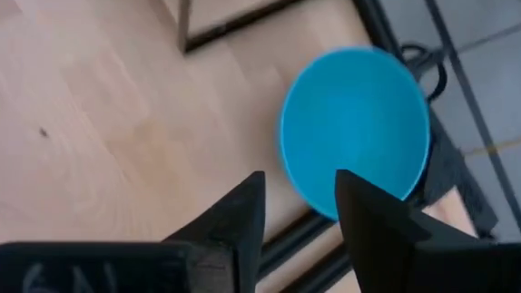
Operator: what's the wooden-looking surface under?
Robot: a round blue object and black bars
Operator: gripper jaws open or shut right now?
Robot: open
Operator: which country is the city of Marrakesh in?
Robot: Marrakesh is in Morocco.
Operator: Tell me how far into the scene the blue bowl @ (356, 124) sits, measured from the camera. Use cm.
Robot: 29
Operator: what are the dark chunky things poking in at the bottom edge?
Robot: the gripper's fingers
